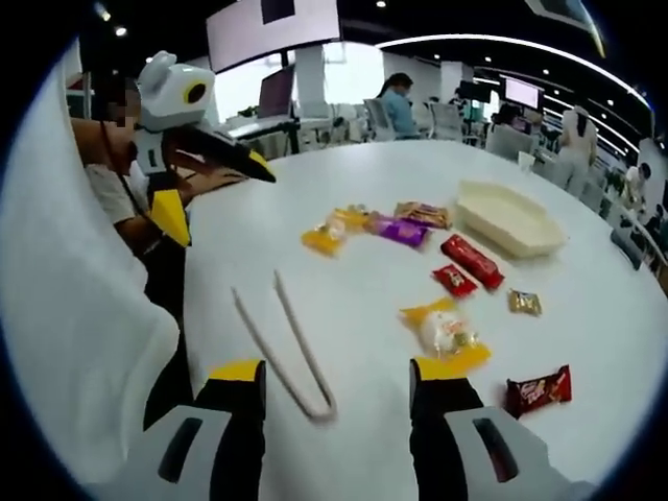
Query: The spot at pixel (x=483, y=191) nearer to the lens than the spot at pixel (x=481, y=412)? Answer yes or no.
Result: No.
Query: How far is it from the spot at pixel (x=423, y=191) over to the spot at pixel (x=483, y=191)?
Result: Best guess: 126 millimetres.
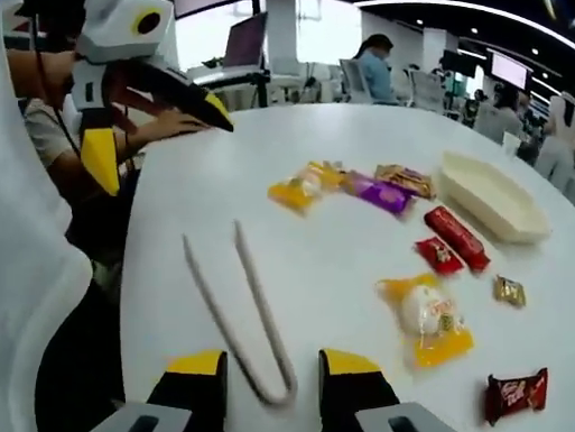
Query: The spot at pixel (x=460, y=230) nearer to the lens than the spot at pixel (x=313, y=293)? Answer yes or no.
Result: No.
Query: How far is it from the spot at pixel (x=178, y=107) over to the spot at pixel (x=313, y=293)?
Result: Best guess: 218 millimetres.
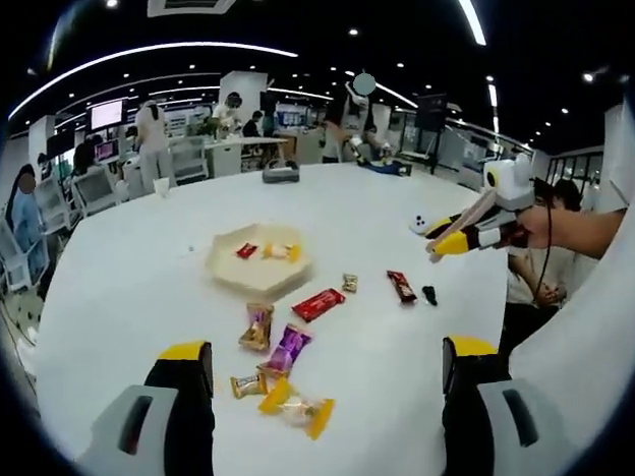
Query: The spot at pixel (x=189, y=205) nearer to the lens than the spot at pixel (x=339, y=295)? Answer yes or no.
Result: No.
Query: How far is it from the spot at pixel (x=339, y=295) over to the spot at pixel (x=176, y=178)?
Result: Best guess: 2352 millimetres.
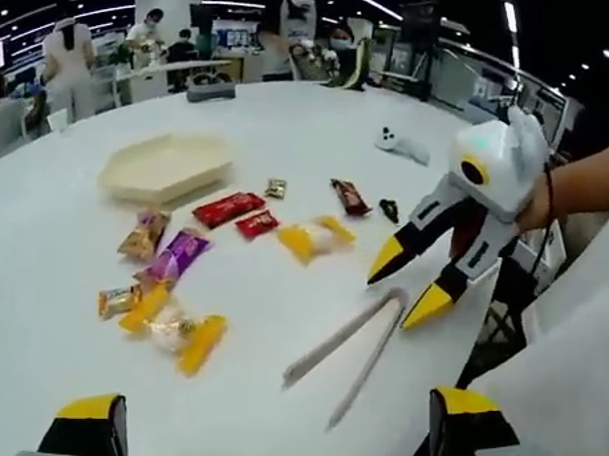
Query: The spot at pixel (x=271, y=178) nearer to the lens than the spot at pixel (x=273, y=210)? Answer yes or no.
Result: No.
Query: How far is it from the spot at pixel (x=273, y=210) over to the spot at pixel (x=482, y=249)?
Result: Best guess: 241 millimetres.
